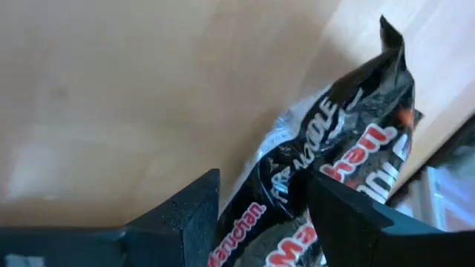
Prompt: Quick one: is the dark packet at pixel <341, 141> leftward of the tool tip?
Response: No

